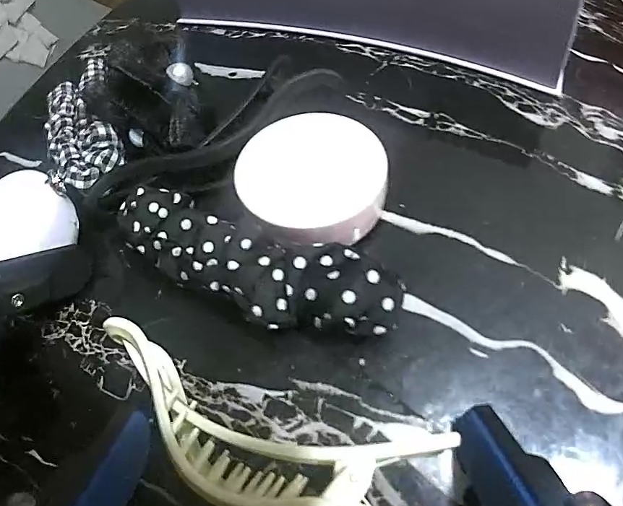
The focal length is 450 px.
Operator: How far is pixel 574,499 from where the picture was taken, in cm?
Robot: about 6.6 cm
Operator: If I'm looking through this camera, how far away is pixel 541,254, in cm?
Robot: about 14.0 cm
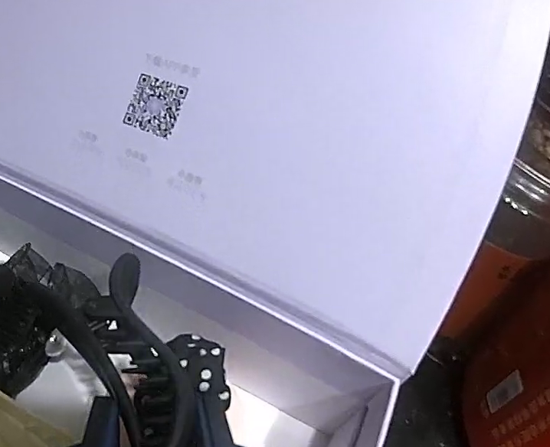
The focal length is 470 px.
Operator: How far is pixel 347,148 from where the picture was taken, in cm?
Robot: about 14.0 cm
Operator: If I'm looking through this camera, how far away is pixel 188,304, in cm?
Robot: about 16.2 cm
